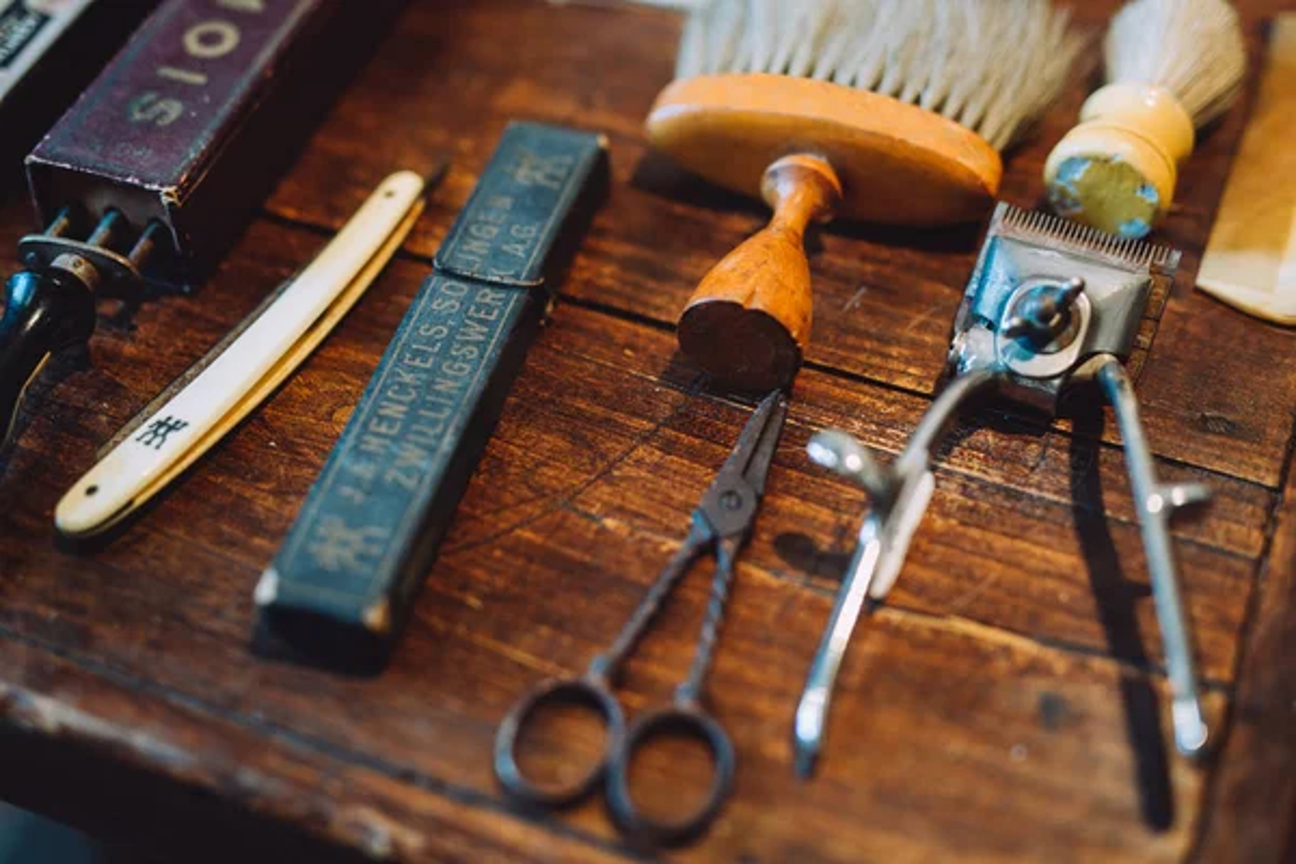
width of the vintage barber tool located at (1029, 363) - 11.2 centimetres
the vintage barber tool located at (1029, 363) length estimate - 17.9 centimetres
